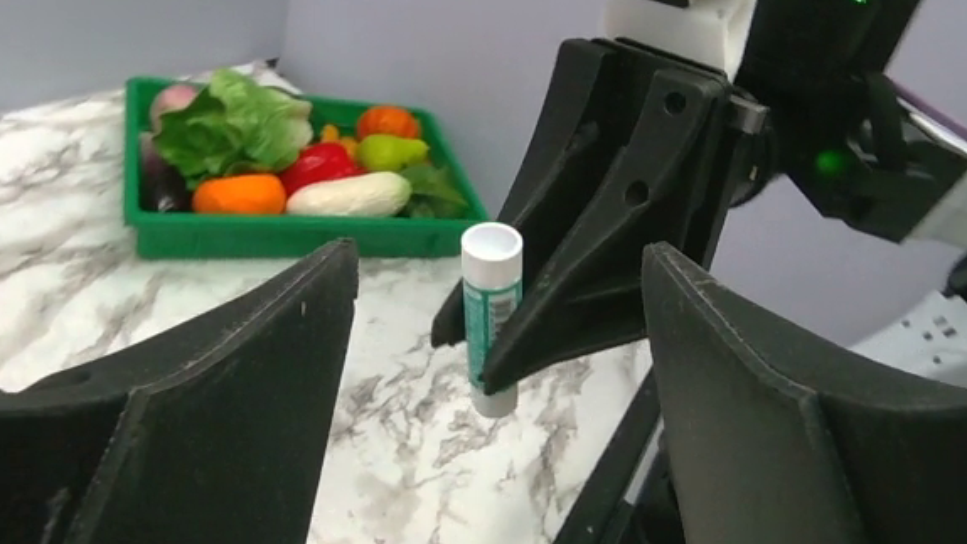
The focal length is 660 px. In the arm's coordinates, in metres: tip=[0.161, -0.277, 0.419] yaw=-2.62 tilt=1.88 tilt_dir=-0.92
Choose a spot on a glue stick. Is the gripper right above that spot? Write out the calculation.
Glue stick: at (491, 309)
Where the gripper would land: below the image
Error right in the image: about 0.014 m
Error up in the image: about 0.041 m
Image right, in the arm's axes = (cos(yaw), sin(yaw)) = (cos(-2.62), sin(-2.62)) = (-0.867, -0.498)
Image up, in the arm's axes = (-sin(yaw), cos(yaw)) = (0.498, -0.867)
Move = error right * image right + error up * image up = 0.014 * (-0.867, -0.498) + 0.041 * (0.498, -0.867) = (0.008, -0.043) m
Target = tip + move = (0.161, -0.277) + (0.008, -0.043) = (0.169, -0.320) m
Length of the move = sqrt(0.008^2 + (-0.043)^2) = 0.044 m
Lined up (within 0.02 m)? 0.044 >= 0.02, so no
